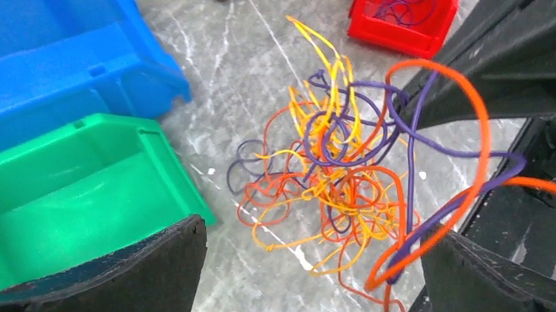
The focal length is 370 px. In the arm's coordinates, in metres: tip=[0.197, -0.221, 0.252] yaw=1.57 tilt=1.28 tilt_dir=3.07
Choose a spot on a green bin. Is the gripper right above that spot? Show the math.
Green bin: at (83, 191)
Going straight down, the gripper lands at: (267, 286)
Gap right in the picture ≈ -0.183 m
Gap up in the picture ≈ 0.081 m
Picture right, in the arm's axes = (cos(yaw), sin(yaw)) = (cos(1.57), sin(1.57)) = (0.001, 1.000)
Picture up, in the arm's axes = (-sin(yaw), cos(yaw)) = (-1.000, 0.001)
Move = gap right × picture right + gap up × picture up = -0.183 × (0.001, 1.000) + 0.081 × (-1.000, 0.001) = (-0.081, -0.183) m
Goal = tip + move = (0.197, -0.221) + (-0.081, -0.183) = (0.116, -0.404) m
Length of the move = √((-0.081)² + (-0.183)²) = 0.200 m
Lined up (within 0.02 m)? 0.200 ≥ 0.02, so no
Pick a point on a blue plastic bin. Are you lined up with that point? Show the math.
Blue plastic bin: at (68, 61)
Going straight down, the gripper lands at: (267, 286)
Gap right in the picture ≈ -0.228 m
Gap up in the picture ≈ 0.222 m
Picture right, in the arm's axes = (cos(yaw), sin(yaw)) = (cos(1.57), sin(1.57)) = (0.001, 1.000)
Picture up, in the arm's axes = (-sin(yaw), cos(yaw)) = (-1.000, 0.001)
Move = gap right × picture right + gap up × picture up = -0.228 × (0.001, 1.000) + 0.222 × (-1.000, 0.001) = (-0.222, -0.228) m
Goal = tip + move = (0.197, -0.221) + (-0.222, -0.228) = (-0.025, -0.449) m
Length of the move = √((-0.222)² + (-0.228)²) = 0.318 m
Lined up (within 0.02 m)? 0.318 ≥ 0.02, so no
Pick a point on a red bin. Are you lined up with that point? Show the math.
Red bin: at (413, 37)
Going straight down, the gripper lands at: (267, 286)
Gap right in the picture ≈ 0.154 m
Gap up in the picture ≈ 0.300 m
Picture right, in the arm's axes = (cos(yaw), sin(yaw)) = (cos(1.57), sin(1.57)) = (0.001, 1.000)
Picture up, in the arm's axes = (-sin(yaw), cos(yaw)) = (-1.000, 0.001)
Move = gap right × picture right + gap up × picture up = 0.154 × (0.001, 1.000) + 0.300 × (-1.000, 0.001) = (-0.300, 0.154) m
Goal = tip + move = (0.197, -0.221) + (-0.300, 0.154) = (-0.103, -0.067) m
Length of the move = √((-0.300)² + 0.154²) = 0.337 m
Lined up (within 0.02 m)? 0.337 ≥ 0.02, so no
